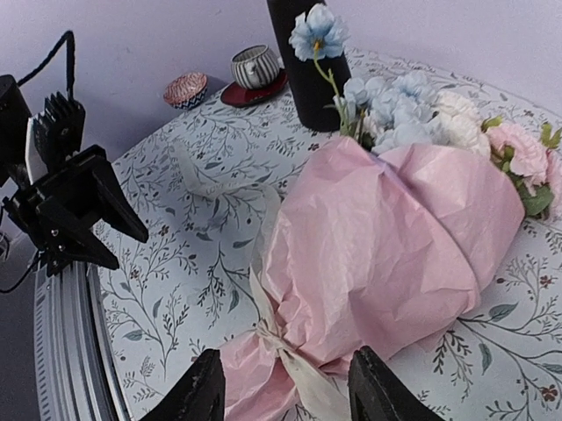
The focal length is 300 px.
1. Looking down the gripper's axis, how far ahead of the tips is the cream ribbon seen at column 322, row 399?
2.9 cm
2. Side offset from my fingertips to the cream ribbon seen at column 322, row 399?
right 2.3 cm
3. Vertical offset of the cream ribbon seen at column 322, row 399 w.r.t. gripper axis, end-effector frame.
down 8.4 cm
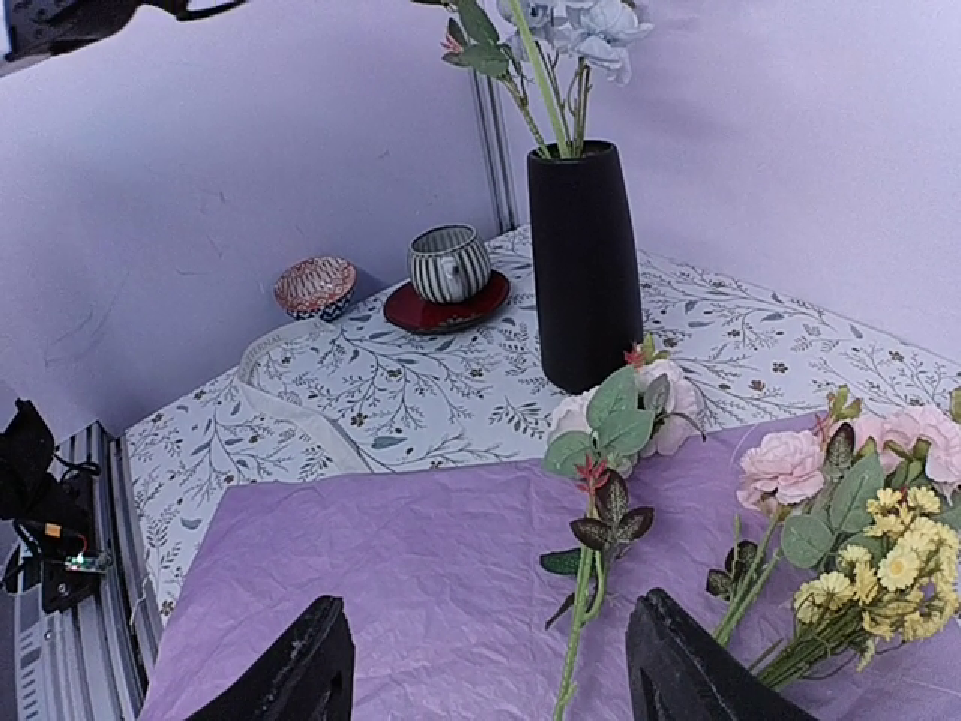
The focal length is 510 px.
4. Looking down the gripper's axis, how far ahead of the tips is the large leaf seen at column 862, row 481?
12.9 cm
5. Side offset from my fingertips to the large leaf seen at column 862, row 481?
right 23.3 cm
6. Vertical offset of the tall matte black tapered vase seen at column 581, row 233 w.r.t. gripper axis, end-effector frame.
up 1.3 cm
